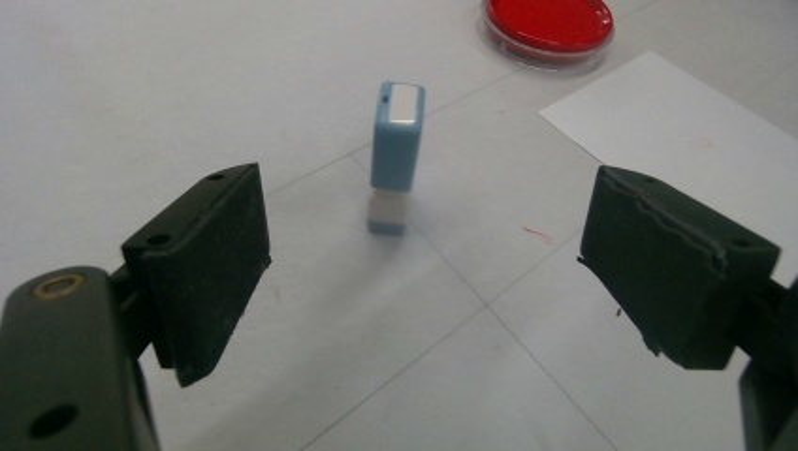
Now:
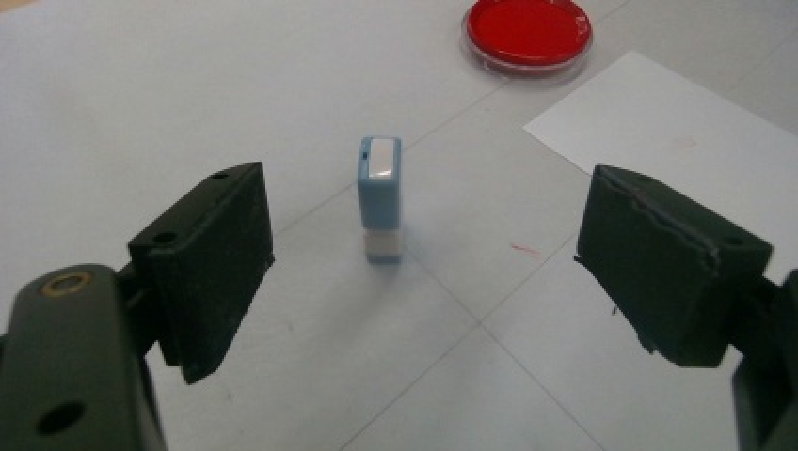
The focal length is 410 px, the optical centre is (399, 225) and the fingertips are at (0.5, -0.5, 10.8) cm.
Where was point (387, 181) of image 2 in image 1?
[410, 129]
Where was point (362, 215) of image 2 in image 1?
[372, 170]
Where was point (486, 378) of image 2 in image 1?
[491, 364]
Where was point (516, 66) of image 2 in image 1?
[535, 50]
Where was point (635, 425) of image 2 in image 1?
[644, 426]
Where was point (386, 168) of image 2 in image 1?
[408, 117]
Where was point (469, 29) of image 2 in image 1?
[489, 7]
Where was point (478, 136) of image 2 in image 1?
[493, 116]
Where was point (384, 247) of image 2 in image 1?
[391, 213]
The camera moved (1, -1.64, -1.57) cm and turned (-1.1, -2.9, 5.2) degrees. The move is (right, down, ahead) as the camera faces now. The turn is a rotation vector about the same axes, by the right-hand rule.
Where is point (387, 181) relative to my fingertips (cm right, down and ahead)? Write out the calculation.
Match in image 1: (410, 129)
Lens distortion: small
Without the rotation = (410, 129) rotated by (1.1, 2.9, -5.2) degrees = (422, 119)
Disparity in y = 119 − 181 = -62 px
Pixels from centre = 119 − 225 = -106 px
Depth = (focal length × move down − pixels from centre × move ahead) ÷ disparity = (410 × (-1.64) − (-106) × (-1.57)) ÷ (-62) = (-672.4 − 166.42) ÷ (-62) = -838.82 ÷ (-62) = 13.5 cm
Right of the camera = (x − centre x) × depth ÷ focal length = (387 − 399) × 13.5 ÷ 410 = -0.4 cm
Down from the camera = (y − centre y) × depth ÷ focal length = (181 − 225) × 13.5 ÷ 410 = -1.4 cm
Offset = (right, down, depth) − fingertips = (-0.4, -1.4, 13.5) − (0.5, -0.5, 10.8) = (-0.9, -0.9, 2.7) cm
Would closing now pinch that exact spot? no
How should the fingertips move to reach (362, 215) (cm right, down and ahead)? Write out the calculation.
Match in image 1: (372, 170)
Lens distortion: small
Without the rotation = (372, 170) rotated by (1.1, 2.9, -5.2) degrees = (387, 164)
Disparity in y = 164 − 215 = -51 px
Pixels from centre = 164 − 225 = -61 px
Depth = (focal length × move down − pixels from centre × move ahead) ÷ disparity = (410 × (-1.64) − (-61) × (-1.57)) ÷ (-51) = (-672.4 − 95.77) ÷ (-51) = -768.17 ÷ (-51) = 15.1 cm
Right of the camera = (x − centre x) × depth ÷ focal length = (362 − 399) × 15.1 ÷ 410 = -1.4 cm
Down from the camera = (y − centre y) × depth ÷ focal length = (215 − 225) × 15.1 ÷ 410 = -0.4 cm
Offset = (right, down, depth) − fingertips = (-1.4, -0.4, 15.1) − (0.5, -0.5, 10.8) = (-1.9, 0.1, 4.3) cm
Would closing now pinch that exact spot? no
